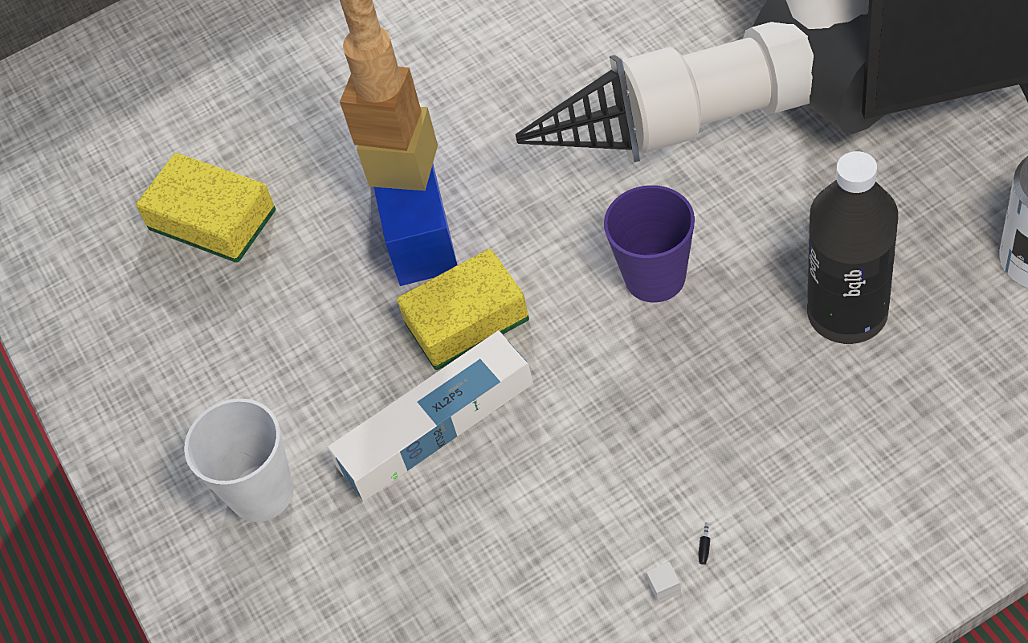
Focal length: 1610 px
**Question:** how far away is the spot at (902, 182) from the camera in this shot
In cm, please.
**Answer:** About 145cm from the camera.

**Question:** What's the depth of the block at (382, 116) in this frame, in cm?
**Answer:** About 136cm.

**Question:** Report the depth value at the box at (430, 415). In cm, please.
**Answer:** That's 134cm.

**Question:** Taking depth into account, what's the distance between the plug at (704, 546) and the box at (430, 415), in cm?
**Answer:** Around 25cm.

**Question:** Camera-to-cup at (238, 453) range, in cm?
**Answer:** The camera is 136cm from the cup at (238, 453).

